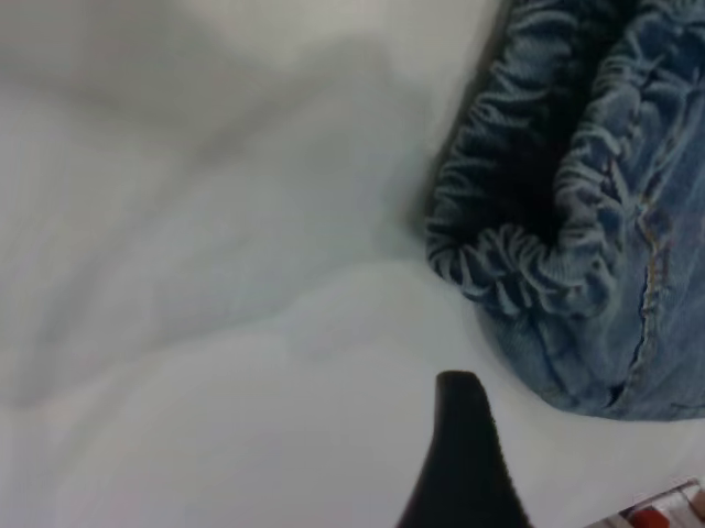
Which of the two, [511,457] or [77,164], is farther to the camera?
[511,457]

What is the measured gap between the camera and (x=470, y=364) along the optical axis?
216 mm

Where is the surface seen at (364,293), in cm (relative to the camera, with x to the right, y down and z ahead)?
(0.1, 0.5, 17.0)

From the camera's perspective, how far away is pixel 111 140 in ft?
0.376

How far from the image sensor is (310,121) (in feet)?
0.441

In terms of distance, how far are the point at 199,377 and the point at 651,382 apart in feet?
0.591

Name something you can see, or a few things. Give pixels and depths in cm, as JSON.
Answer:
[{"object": "waistband", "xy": [529, 253], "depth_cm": 14.9}]

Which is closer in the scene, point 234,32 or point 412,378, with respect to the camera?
point 234,32

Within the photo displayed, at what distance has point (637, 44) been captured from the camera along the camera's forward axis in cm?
14.8

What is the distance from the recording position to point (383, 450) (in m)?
0.213

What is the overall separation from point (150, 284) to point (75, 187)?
0.026 m

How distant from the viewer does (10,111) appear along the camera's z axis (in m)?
0.104

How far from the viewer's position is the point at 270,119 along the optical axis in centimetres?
12.9

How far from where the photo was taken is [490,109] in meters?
0.150

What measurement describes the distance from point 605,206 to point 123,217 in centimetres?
10.3

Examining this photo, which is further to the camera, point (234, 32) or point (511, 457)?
point (511, 457)

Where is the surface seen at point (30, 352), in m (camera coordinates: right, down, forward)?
(-0.061, 0.015, 0.127)

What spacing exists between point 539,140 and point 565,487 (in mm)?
216
